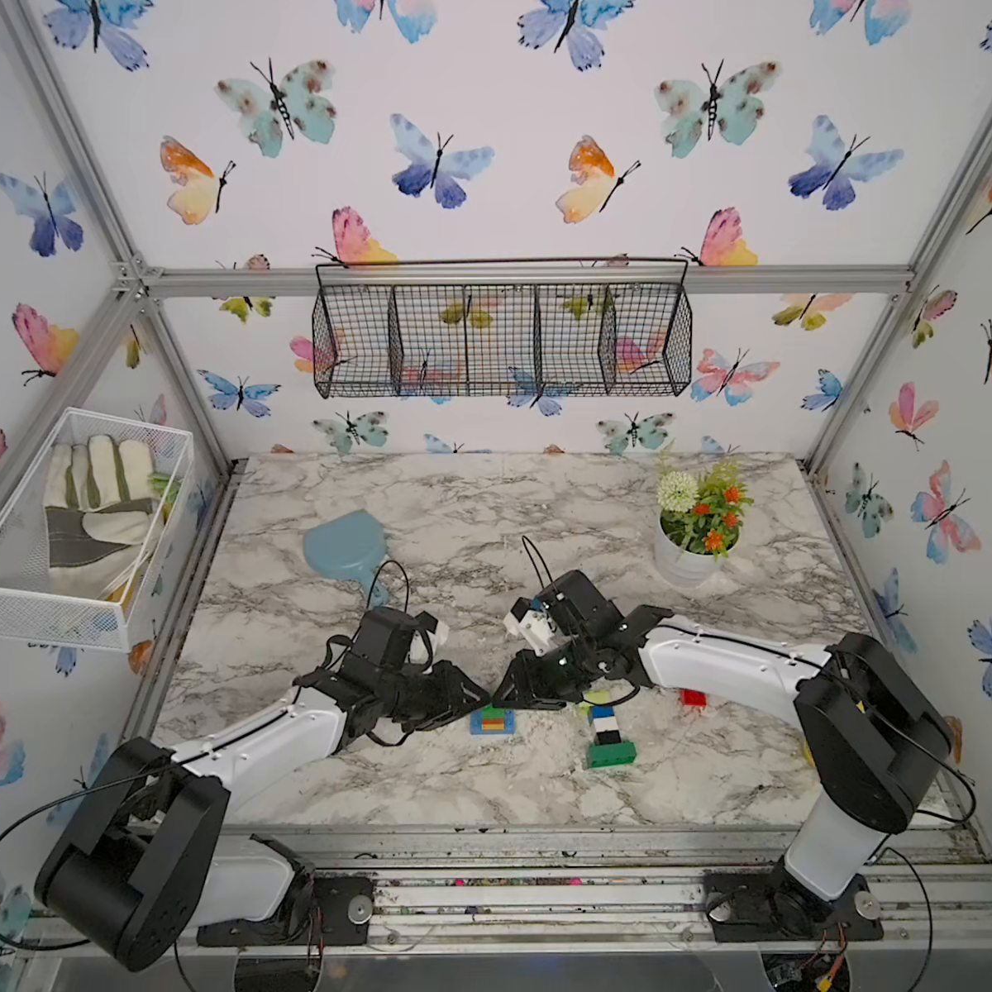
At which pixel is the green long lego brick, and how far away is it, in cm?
(601, 754), 85.8 cm
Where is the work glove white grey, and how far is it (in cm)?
(98, 500), 78.5 cm
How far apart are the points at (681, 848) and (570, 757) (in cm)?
18.0
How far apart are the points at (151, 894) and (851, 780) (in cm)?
50.8
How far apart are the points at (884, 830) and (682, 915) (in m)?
0.373
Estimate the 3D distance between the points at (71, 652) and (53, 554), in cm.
20.5
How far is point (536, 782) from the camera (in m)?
0.857
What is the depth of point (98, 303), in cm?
90.0
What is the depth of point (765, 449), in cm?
125.4
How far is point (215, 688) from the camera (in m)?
0.942
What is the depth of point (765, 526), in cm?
113.7
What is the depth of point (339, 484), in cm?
120.8
